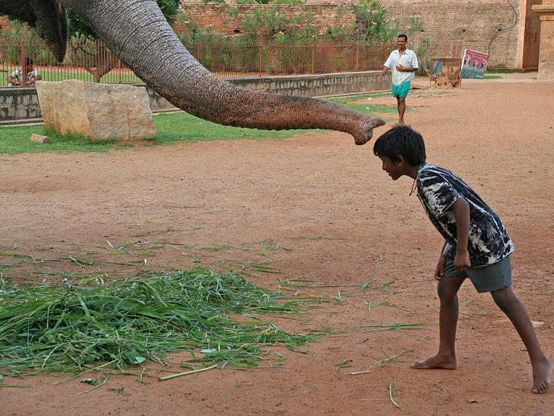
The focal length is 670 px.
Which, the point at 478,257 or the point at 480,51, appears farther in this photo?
the point at 480,51

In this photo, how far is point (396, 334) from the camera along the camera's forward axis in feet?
13.2

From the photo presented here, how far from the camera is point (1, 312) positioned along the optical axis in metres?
3.95

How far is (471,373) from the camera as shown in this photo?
3468 millimetres

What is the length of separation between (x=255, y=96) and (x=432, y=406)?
1.66 metres

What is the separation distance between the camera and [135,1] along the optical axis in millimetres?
3460

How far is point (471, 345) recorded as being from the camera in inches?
152

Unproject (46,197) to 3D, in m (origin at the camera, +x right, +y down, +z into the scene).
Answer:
(-2.71, -0.12, 7.87)

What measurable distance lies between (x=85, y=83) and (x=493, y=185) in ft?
23.6

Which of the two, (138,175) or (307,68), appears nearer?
(138,175)

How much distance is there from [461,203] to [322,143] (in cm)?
963

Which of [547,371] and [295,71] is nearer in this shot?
[547,371]

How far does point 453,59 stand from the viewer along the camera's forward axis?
29.0 metres

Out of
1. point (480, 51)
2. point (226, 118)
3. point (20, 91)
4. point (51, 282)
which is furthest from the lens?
point (480, 51)

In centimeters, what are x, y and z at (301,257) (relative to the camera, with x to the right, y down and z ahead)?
(20, 42, 566)

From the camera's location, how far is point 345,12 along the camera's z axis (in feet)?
103

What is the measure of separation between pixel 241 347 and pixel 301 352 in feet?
1.08

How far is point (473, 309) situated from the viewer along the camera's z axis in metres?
4.48

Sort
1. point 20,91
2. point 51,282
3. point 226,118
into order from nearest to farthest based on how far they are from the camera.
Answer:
1. point 226,118
2. point 51,282
3. point 20,91

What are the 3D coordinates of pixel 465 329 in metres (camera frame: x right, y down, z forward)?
(1.16, 0.75, 4.12)

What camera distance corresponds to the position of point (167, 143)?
12.5 metres

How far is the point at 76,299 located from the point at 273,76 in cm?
1796

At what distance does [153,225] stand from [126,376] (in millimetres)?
3376
